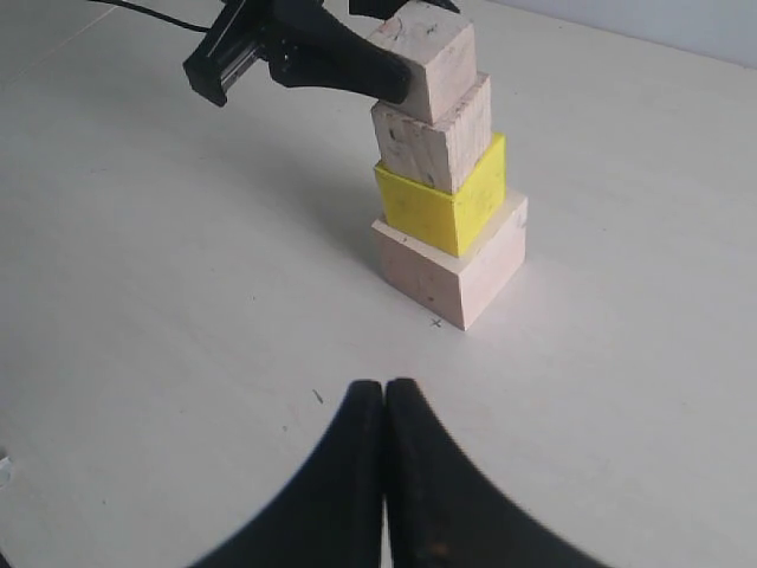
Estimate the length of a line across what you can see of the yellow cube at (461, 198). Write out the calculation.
Actual size ≈ 8.4 cm
Endpoints: (386, 217), (505, 187)
Size in pixels = √((505 - 386)² + (217 - 187)²) = 123 px
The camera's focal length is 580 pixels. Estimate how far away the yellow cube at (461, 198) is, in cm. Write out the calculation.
Depth = focal length · actual size / size in pixels = 580 · 8.4 / 123 = 39.6 cm
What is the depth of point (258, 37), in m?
0.320
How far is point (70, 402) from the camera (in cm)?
47.6
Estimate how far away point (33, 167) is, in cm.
65.8
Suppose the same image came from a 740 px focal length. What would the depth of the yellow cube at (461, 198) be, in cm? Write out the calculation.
Depth = focal length · actual size / size in pixels = 740 · 8.4 / 123 = 50.5 cm
